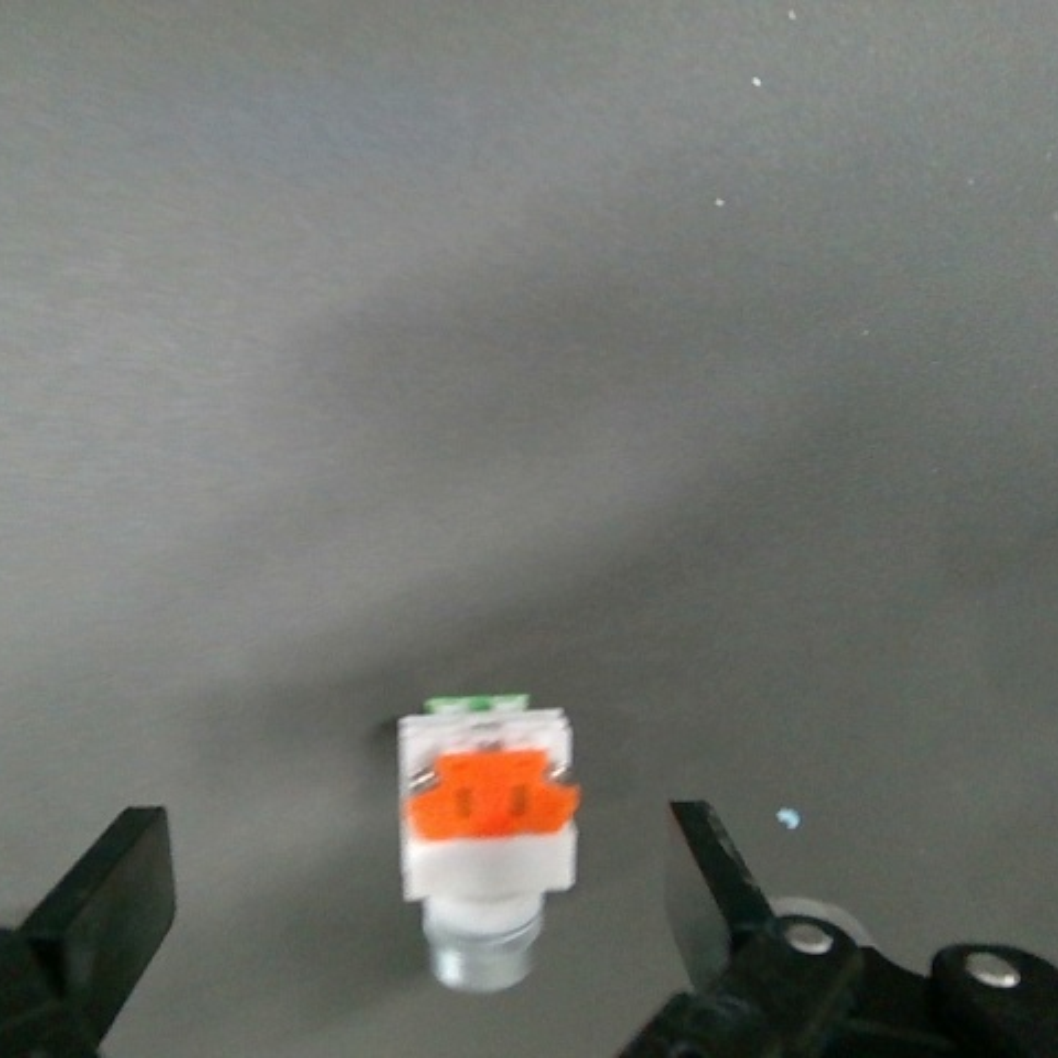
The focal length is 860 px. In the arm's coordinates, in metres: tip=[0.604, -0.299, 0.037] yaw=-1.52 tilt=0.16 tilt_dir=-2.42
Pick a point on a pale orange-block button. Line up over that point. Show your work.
Pale orange-block button: at (488, 825)
Where the gripper would land: (419, 819)
Gap right in the image ≈ 0.015 m
Gap up in the image ≈ -0.003 m
Image right, in the arm's axes = (cos(yaw), sin(yaw)) = (cos(-1.52), sin(-1.52)) = (0.051, -0.999)
Image up, in the arm's axes = (-sin(yaw), cos(yaw)) = (0.999, 0.051)
Move = gap right × image right + gap up × image up = 0.015 × (0.051, -0.999) + (-0.003) × (0.999, 0.051) = (-0.002, -0.015) m
Goal = tip + move = (0.604, -0.299) + (-0.002, -0.015) = (0.602, -0.314) m
Distance to move = √((-0.002)² + (-0.015)²) = 0.015 m
Lined up to begin with (within 0.02 m)? 0.015 < 0.02, so yes
